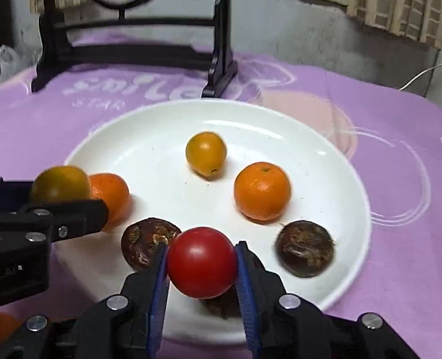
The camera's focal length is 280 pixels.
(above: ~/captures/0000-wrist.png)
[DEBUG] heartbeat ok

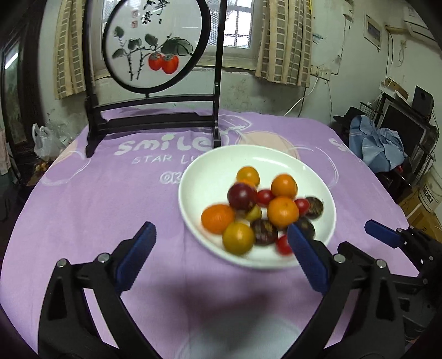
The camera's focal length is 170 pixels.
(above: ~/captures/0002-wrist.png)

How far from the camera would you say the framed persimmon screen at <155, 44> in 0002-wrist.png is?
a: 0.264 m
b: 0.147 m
a: 0.264 m
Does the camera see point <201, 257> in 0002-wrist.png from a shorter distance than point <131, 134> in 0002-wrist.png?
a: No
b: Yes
b: Yes
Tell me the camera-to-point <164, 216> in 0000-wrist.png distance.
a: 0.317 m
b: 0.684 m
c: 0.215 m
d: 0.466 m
c: 0.215 m
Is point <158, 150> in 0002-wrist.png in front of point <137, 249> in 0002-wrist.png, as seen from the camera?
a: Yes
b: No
b: No
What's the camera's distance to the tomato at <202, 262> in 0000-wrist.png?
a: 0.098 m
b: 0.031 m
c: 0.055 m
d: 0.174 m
a: 0.098 m
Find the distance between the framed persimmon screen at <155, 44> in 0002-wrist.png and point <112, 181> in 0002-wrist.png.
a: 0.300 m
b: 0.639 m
a: 0.300 m
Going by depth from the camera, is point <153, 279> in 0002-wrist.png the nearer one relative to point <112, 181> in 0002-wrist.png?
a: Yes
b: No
a: Yes
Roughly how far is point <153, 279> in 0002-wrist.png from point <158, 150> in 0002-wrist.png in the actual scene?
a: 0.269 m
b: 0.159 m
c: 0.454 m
a: 0.269 m
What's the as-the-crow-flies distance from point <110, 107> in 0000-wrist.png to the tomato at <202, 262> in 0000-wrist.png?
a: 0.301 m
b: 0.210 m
a: 0.301 m
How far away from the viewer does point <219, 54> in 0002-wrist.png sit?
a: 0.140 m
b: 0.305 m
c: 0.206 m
b: 0.305 m
